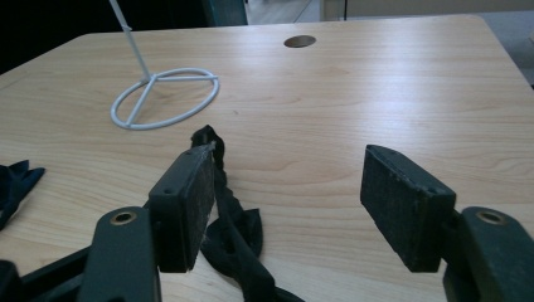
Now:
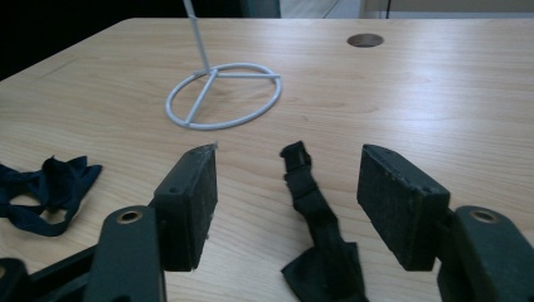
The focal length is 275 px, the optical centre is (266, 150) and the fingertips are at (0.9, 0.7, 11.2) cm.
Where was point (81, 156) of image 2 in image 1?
[22, 161]
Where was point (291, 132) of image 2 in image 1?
[222, 125]
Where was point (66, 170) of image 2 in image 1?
[5, 174]
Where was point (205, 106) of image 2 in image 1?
[148, 108]
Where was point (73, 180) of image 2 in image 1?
[12, 183]
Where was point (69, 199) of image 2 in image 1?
[8, 200]
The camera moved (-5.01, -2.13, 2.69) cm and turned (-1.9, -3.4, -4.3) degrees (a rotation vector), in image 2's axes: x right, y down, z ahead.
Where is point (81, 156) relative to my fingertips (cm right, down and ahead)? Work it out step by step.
Match in image 1: (22, 161)
Lens distortion: small
Corrected for the turn = (22, 161) rotated by (1.9, 3.4, 4.3) degrees = (50, 135)
Disparity in x = 50 - 81 = -31 px
Pixels from centre = 50 - 266 = -216 px
Depth = (focal length * move right - pixels from centre * move ahead) / disparity = (275 * (-5.01) - (-216) * 2.69) / (-31) = (-1377.75 - (-581.04)) / (-31) = -796.71 / (-31) = 25.7 cm
Right of the camera ~ -17.5 cm
Down from the camera ~ 0.6 cm
From the fingertips = (right, down, depth) - fingertips = (-17.5, 0.6, 25.7) - (0.9, 0.7, 11.2) = (-18.4, -0.1, 14.5) cm
Would closing now pinch that exact spot? no
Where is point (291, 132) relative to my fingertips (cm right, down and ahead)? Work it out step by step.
Match in image 1: (222, 125)
Lens distortion: small
Corrected for the turn = (222, 125) rotated by (1.9, 3.4, 4.3) degrees = (241, 113)
Disparity in x = 241 - 291 = -50 px
Pixels from centre = 241 - 266 = -25 px
Depth = (focal length * move right - pixels from centre * move ahead) / disparity = (275 * (-5.01) - (-25) * 2.69) / (-50) = (-1377.75 - (-67.25)) / (-50) = -1310.5 / (-50) = 26.2 cm
Right of the camera = (x - centre x) * depth / focal length = (291 - 266) * 26.2 / 275 = 2.4 cm
Down from the camera = (y - centre y) * depth / focal length = (132 - 150) * 26.2 / 275 = -1.7 cm
From the fingertips = (right, down, depth) - fingertips = (2.4, -1.7, 26.2) - (0.9, 0.7, 11.2) = (1.5, -2.4, 15.0) cm
Would closing now pinch that exact spot? no
